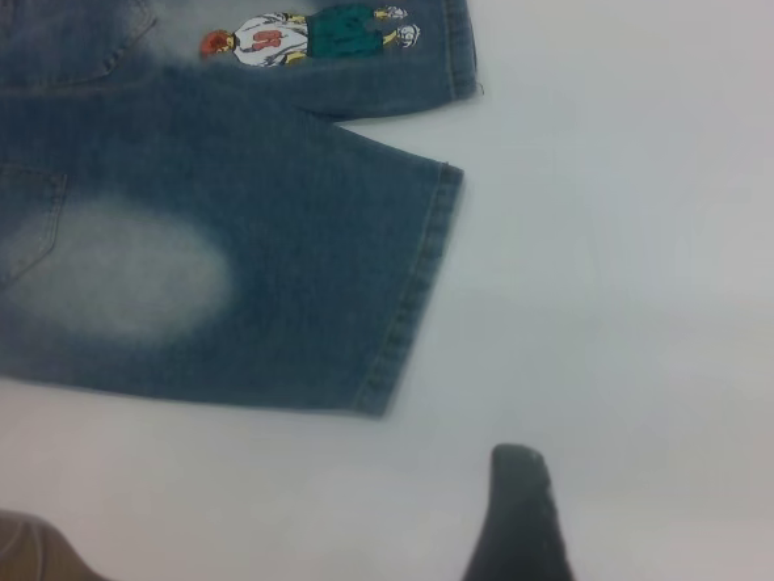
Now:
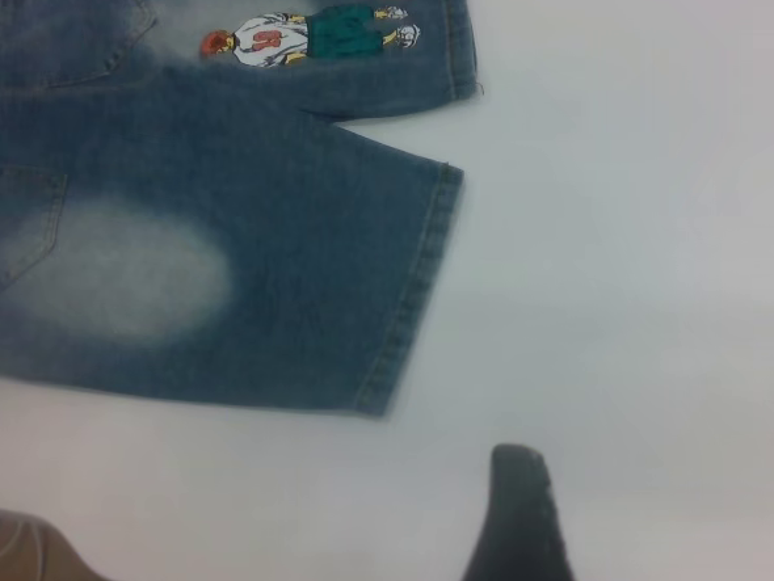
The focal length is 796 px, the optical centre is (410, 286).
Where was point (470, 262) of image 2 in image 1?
[469, 262]
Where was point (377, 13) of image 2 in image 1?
[377, 13]
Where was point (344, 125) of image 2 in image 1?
[344, 125]
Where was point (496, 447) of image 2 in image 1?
[496, 448]
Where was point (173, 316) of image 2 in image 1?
[173, 316]
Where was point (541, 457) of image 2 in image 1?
[541, 457]
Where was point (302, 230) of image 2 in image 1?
[302, 229]
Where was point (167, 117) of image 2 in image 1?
[167, 117]
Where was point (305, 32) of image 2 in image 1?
[305, 31]
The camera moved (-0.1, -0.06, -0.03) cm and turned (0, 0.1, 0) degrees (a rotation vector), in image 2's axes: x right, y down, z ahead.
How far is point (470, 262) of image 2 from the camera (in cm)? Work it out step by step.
In image 1: (469, 262)
Lens distortion: small
With the camera's turn undone = (469, 262) rotated by (0, -0.1, 0) degrees = (468, 262)
Disparity in x = 468 - 470 = -2 px, too small to triangulate
Estimated depth ≈ 48.6 cm
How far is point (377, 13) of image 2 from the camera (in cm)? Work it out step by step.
In image 1: (377, 13)
Lens distortion: small
With the camera's turn undone = (377, 13) rotated by (0, -0.1, 0) degrees = (376, 13)
Disparity in x = 376 - 377 = -1 px, too small to triangulate
Estimated depth ≈ 61.1 cm
